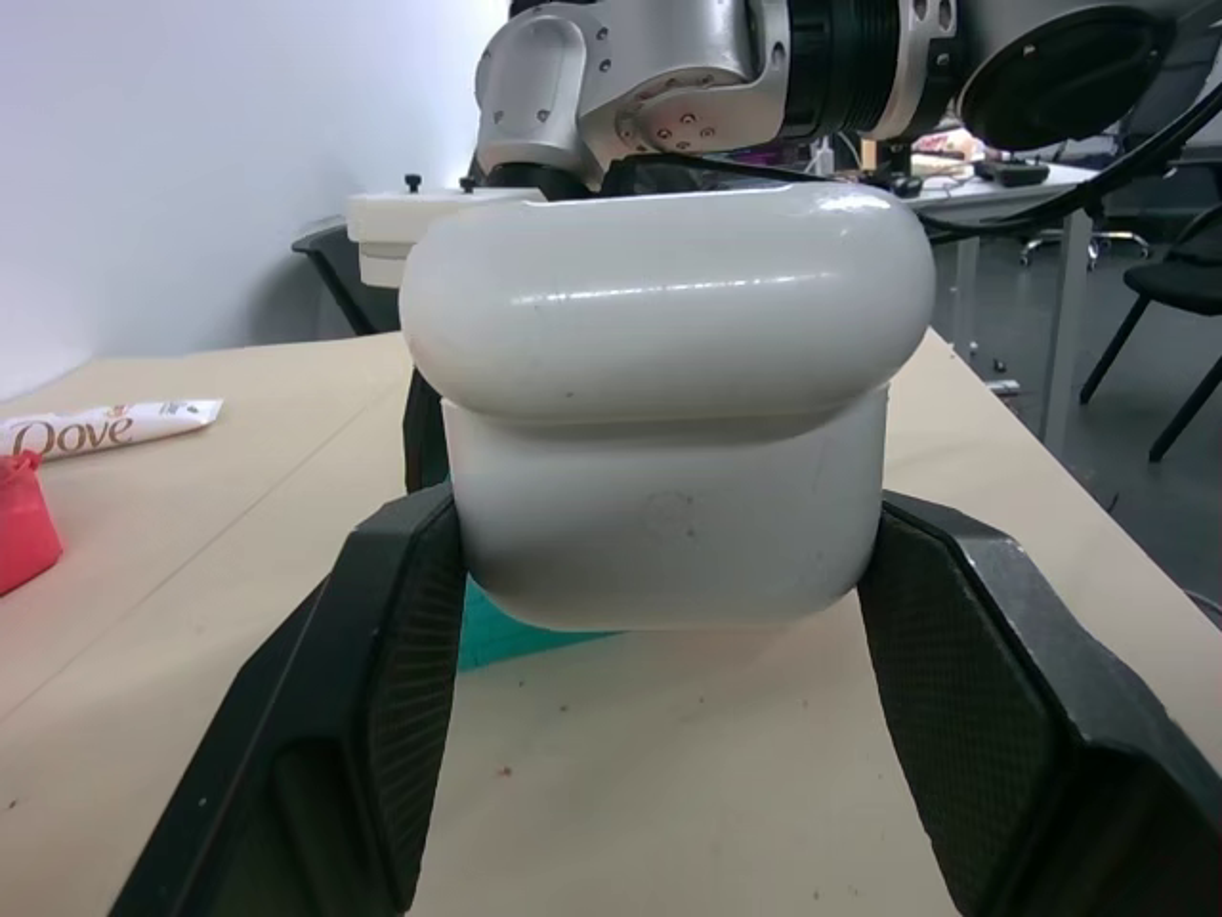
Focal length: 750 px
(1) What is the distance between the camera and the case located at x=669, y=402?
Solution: In camera coordinates, the case located at x=669, y=402 has a depth of 7.6 centimetres.
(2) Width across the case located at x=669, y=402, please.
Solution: Measured across, the case located at x=669, y=402 comes to 5.1 centimetres.
